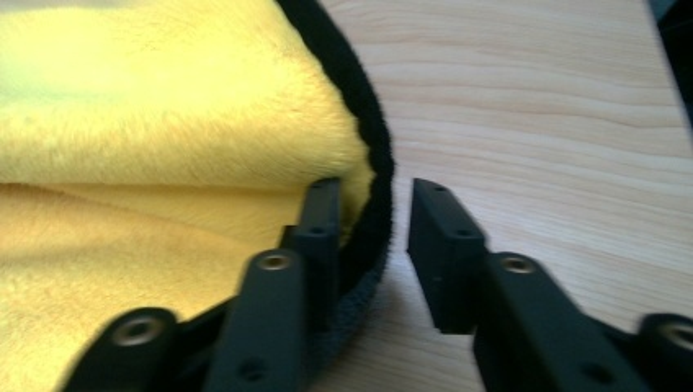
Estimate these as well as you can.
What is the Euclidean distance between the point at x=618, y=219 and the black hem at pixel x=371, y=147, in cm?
10.3 centimeters
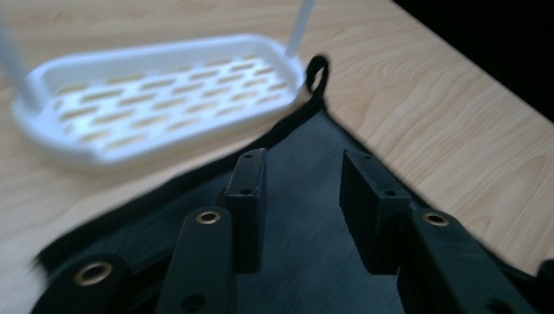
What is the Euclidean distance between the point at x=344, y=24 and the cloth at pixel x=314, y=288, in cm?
30.1 centimeters
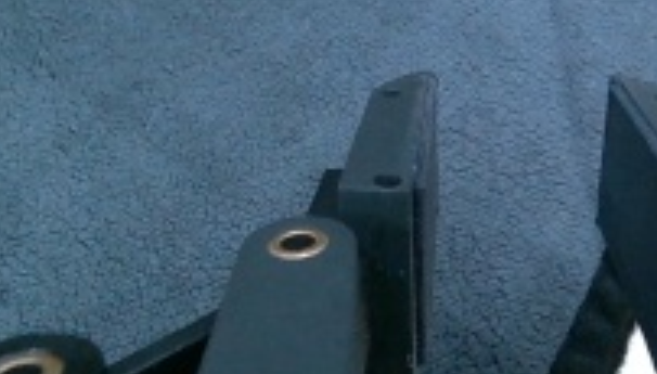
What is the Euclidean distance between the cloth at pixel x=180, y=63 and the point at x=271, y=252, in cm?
12.2 centimeters
